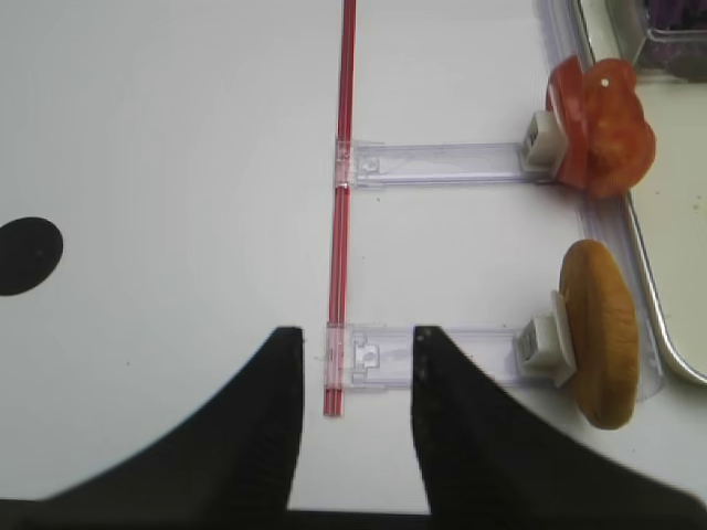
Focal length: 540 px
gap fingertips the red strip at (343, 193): 27.1 cm.
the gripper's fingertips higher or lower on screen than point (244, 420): Higher.
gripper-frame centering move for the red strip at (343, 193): 0.7 cm to the left / 4.0 cm down.
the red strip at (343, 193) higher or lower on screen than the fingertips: Higher.
